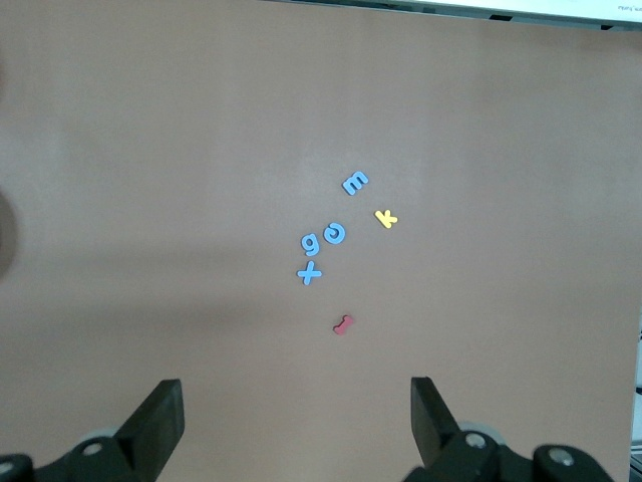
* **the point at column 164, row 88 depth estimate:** 22 inches
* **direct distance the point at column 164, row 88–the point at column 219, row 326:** 14 inches
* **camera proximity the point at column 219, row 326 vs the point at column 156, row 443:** the point at column 156, row 443
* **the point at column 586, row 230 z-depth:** 26 inches
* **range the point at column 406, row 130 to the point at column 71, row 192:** 20 inches
